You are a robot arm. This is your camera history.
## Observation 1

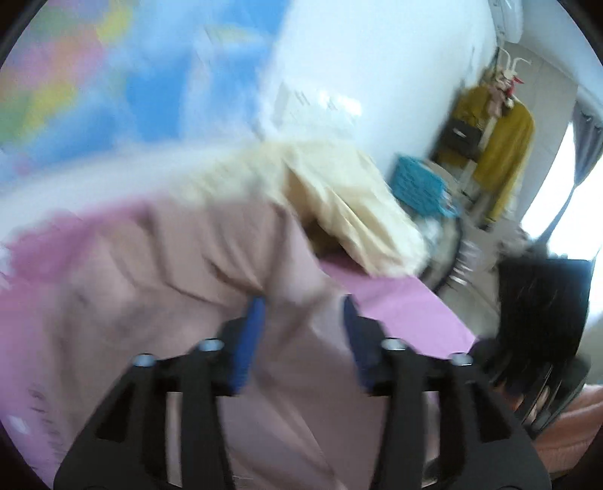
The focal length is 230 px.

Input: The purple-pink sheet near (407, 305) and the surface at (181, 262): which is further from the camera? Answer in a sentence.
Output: Comparing how far the purple-pink sheet near (407, 305) and the surface at (181, 262) are from the camera, the farther is the purple-pink sheet near (407, 305).
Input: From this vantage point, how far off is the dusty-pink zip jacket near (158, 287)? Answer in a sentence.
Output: Looking through the camera, the dusty-pink zip jacket near (158, 287) is about 24.7 cm away.
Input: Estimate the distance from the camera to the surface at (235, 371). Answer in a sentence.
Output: As far as I can tell, the surface at (235, 371) is 7.0 cm from the camera.
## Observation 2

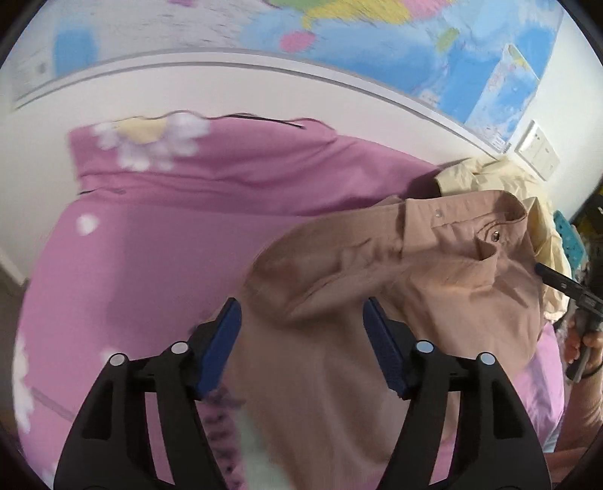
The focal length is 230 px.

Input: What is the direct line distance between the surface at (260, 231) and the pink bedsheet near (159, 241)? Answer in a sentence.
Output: Going straight from the surface at (260, 231) to the pink bedsheet near (159, 241) covers 10.4 cm.
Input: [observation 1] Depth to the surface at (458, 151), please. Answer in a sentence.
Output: The range from the camera to the surface at (458, 151) is 82.8 cm.
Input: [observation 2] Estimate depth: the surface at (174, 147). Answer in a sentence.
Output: The distance from the camera to the surface at (174, 147) is 23.9 cm.
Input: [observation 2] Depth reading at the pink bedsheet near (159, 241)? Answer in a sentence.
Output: Seen from the camera, the pink bedsheet near (159, 241) lies at a depth of 19.4 cm.
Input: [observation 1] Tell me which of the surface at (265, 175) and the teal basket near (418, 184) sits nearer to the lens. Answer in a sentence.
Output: Of the surface at (265, 175) and the teal basket near (418, 184), the one in front from the camera's view is the surface at (265, 175).
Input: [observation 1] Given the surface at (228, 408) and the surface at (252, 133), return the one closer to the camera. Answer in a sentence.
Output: Between the surface at (228, 408) and the surface at (252, 133), the lens is nearest to the surface at (228, 408).
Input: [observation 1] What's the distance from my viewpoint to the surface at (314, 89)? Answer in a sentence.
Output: The distance from the camera to the surface at (314, 89) is 38.3 cm.
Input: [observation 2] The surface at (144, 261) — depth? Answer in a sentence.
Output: Measured from the camera, the surface at (144, 261) is 17.7 cm away.
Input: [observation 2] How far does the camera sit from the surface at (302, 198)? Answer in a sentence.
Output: From the lens, the surface at (302, 198) is about 31.9 cm away.
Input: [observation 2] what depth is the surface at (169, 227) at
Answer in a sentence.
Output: The estimated depth of the surface at (169, 227) from the camera is 20.8 cm.
